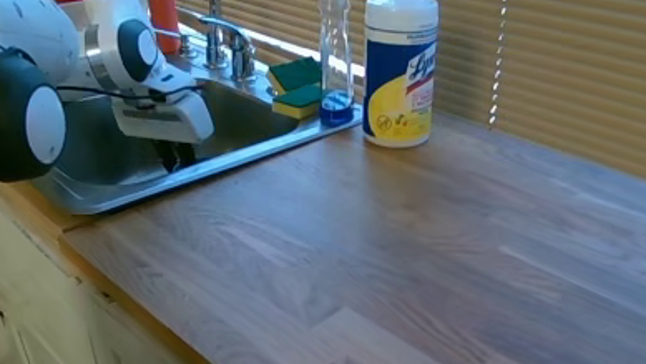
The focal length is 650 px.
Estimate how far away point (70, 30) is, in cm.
71.4
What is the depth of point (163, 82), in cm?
102.2
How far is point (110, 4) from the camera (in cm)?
93.5
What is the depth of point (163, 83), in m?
1.02
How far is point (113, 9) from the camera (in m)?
0.93
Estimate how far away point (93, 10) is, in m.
0.94
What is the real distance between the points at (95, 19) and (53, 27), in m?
0.26
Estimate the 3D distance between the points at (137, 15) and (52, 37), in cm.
30.3
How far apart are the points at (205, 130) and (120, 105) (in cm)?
17.4
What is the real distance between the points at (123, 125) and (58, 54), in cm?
45.4
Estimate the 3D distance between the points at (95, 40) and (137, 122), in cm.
22.5
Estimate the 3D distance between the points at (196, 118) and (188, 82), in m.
0.06
